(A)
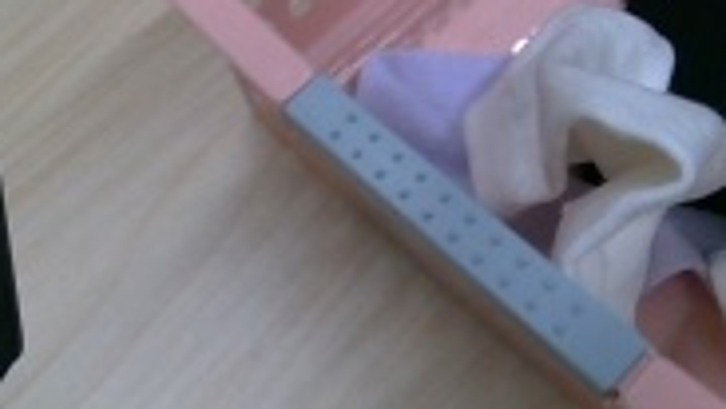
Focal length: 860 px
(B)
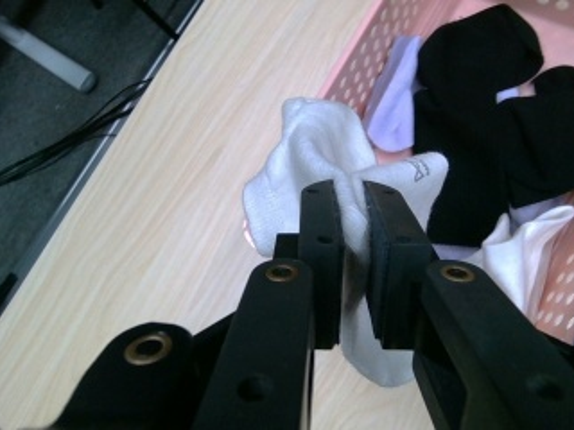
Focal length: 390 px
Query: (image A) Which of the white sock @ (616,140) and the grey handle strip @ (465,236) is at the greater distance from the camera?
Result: The white sock.
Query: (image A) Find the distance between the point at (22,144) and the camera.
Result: It's roughly 272 mm from the lens.
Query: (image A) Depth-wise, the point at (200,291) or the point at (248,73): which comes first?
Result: The point at (248,73) is nearer.
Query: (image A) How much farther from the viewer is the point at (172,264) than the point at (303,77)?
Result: Roughly 82 mm.
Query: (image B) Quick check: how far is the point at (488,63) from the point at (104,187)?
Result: Just about 384 mm.
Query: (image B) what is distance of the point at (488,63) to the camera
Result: About 304 mm.
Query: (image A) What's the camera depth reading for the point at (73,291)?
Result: 249 mm from the camera.
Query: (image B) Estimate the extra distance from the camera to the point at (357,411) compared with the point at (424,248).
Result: About 227 mm further away.
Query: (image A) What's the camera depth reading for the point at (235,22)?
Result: Approximately 175 mm.
